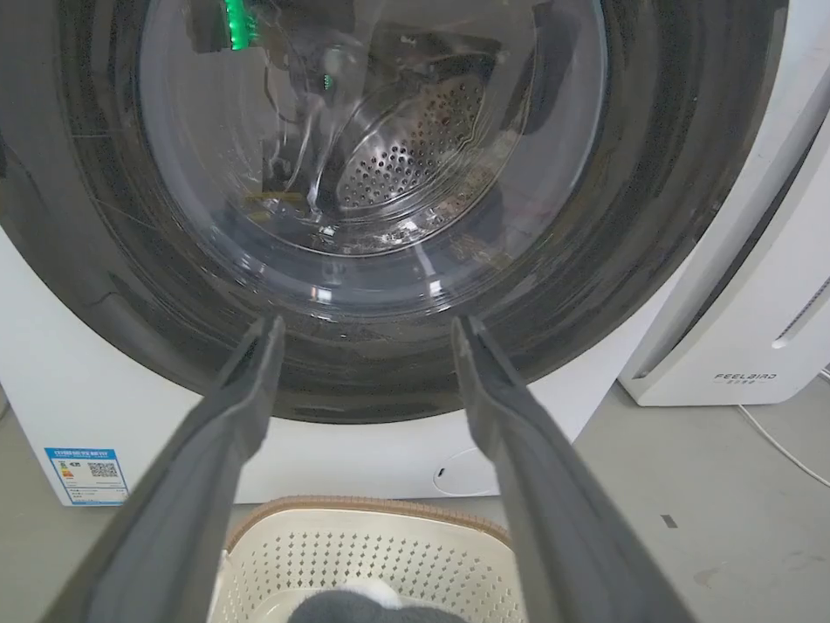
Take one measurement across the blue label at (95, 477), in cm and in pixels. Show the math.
Actual span ≈ 6.9 cm
Endpoints: (58, 477), (124, 477)
Span in pixels = 124 - 58 = 66 px
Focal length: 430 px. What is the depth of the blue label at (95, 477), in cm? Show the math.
Distance from the camera = focal length × actual span / span in pixels = 430 × 6.9 / 66 = 45.0 cm
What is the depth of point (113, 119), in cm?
25.9
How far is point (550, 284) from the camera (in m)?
0.342
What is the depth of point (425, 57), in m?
0.301
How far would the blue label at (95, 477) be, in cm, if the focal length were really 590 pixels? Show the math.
Distance from the camera = focal length × actual span / span in pixels = 590 × 6.9 / 66 = 61.7 cm
